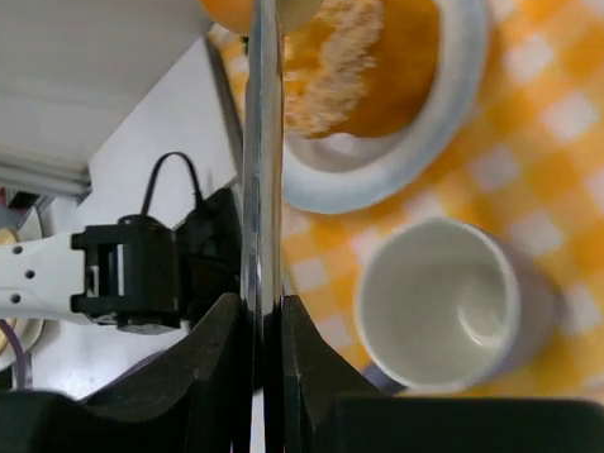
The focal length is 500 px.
Comparing how far the spot at (442, 287) and the spot at (408, 363) are from the camera, the farther is the spot at (442, 287).
Comparing how far the spot at (71, 196) and the spot at (441, 260) are from the camera, the farther is the spot at (71, 196).
Comparing how far the plate at (461, 56) and the spot at (167, 389) are from the camera, the farther is the plate at (461, 56).
Comparing how far the spot at (472, 442) and the spot at (453, 211) are from the camera, the farther is the spot at (453, 211).
As the crow flies, the plate at (461, 56) to the spot at (71, 196) is 58.4 centimeters.
As the crow flies, the spot at (441, 260) to the spot at (442, 287) is 2.7 centimeters.
The spot at (472, 442) and the spot at (453, 211) sit about 31.7 centimeters from each other.
The spot at (408, 363) lies at a distance from the spot at (167, 389) of about 19.0 centimeters.
